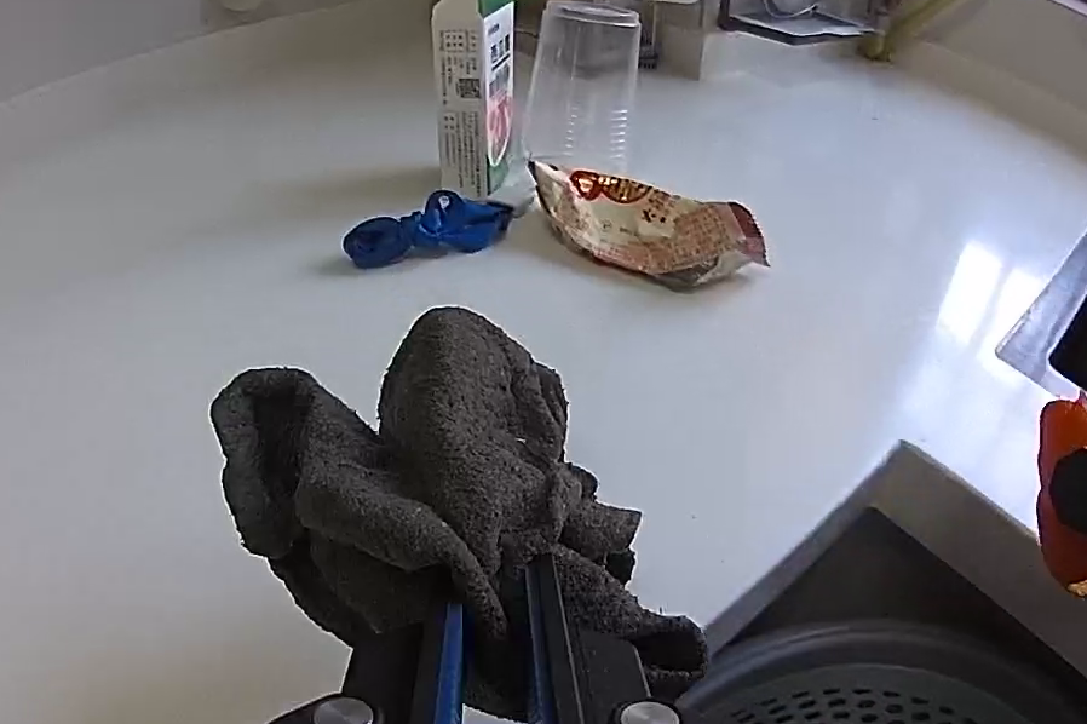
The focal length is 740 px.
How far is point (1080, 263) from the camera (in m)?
0.36
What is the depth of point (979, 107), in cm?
60.1
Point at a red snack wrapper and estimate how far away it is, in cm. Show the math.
Pixel: (678, 241)
Opposite edges: (544, 209), (766, 258)
Apparent size = sqrt((766 - 544)^2 + (258 - 209)^2) = 227 px
Actual size: about 10.4 cm
Distance = focal length * actual size / apparent size = 740 * 10.4 / 227 = 33.9 cm
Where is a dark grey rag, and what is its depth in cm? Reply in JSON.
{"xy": [383, 526], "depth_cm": 11.3}
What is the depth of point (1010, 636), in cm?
23.8
